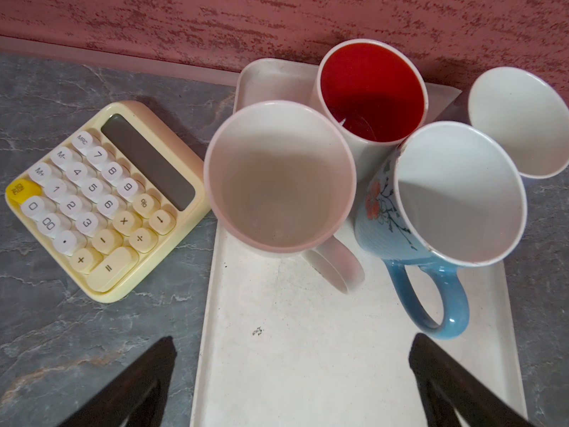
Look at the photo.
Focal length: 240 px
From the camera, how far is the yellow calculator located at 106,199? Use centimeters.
Along the camera's viewing axis, the yellow calculator located at 106,199 is 19.9 centimeters out.
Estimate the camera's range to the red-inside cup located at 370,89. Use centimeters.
The red-inside cup located at 370,89 is at a depth of 21.0 centimeters.
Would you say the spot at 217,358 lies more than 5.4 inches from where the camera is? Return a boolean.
True
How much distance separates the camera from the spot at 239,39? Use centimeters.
The z-distance from the camera to the spot at 239,39 is 24.7 centimeters.
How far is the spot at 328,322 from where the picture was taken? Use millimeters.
In camera coordinates, the spot at 328,322 has a depth of 210 millimeters.
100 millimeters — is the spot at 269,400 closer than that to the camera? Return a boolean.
False
